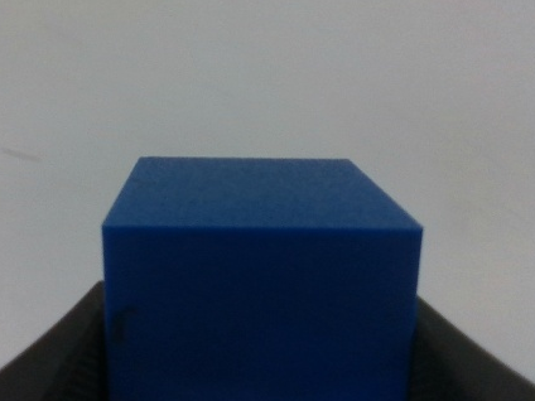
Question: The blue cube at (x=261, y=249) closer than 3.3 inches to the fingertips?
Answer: yep

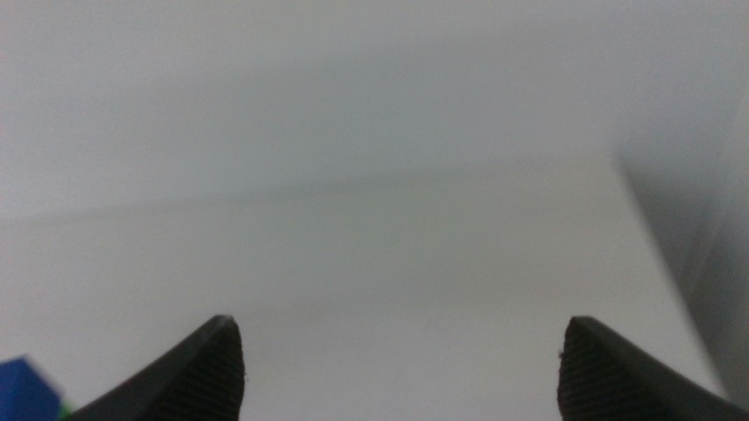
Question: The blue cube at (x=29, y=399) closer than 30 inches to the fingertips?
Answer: yep

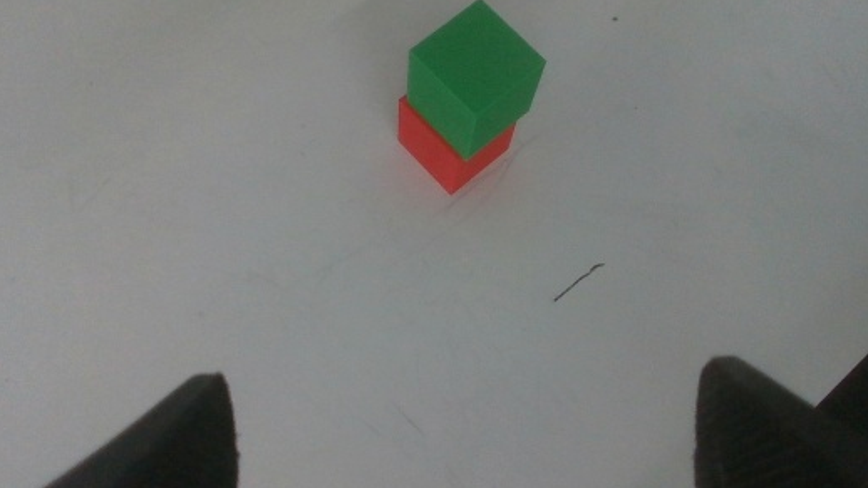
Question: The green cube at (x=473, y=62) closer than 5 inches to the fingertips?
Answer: nope

